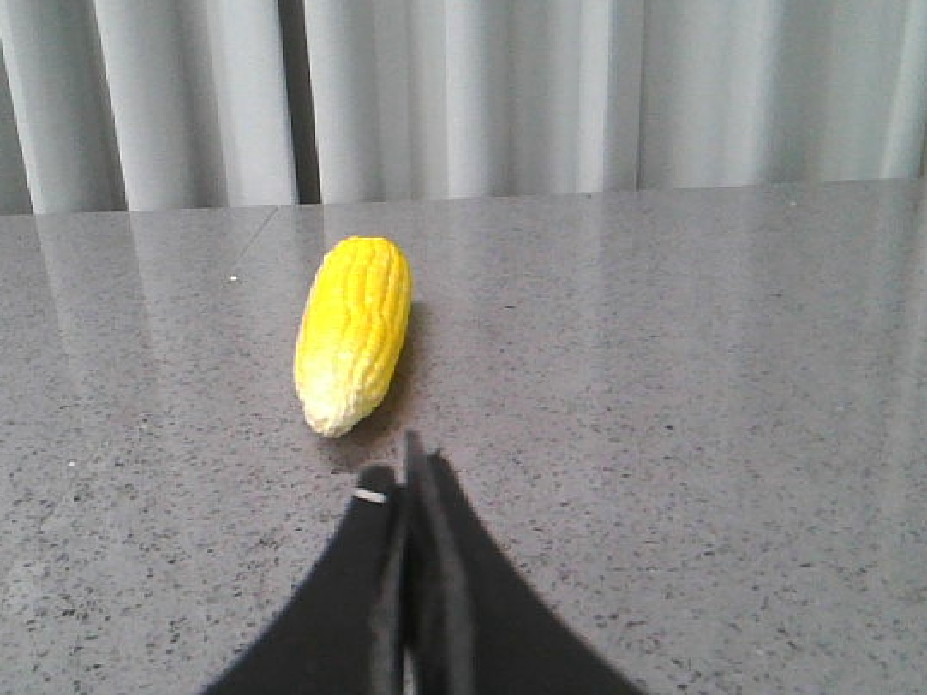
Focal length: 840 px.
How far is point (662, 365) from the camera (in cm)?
40.1
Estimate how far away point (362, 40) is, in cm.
70.9
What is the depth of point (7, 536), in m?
0.298
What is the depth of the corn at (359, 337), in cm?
38.0
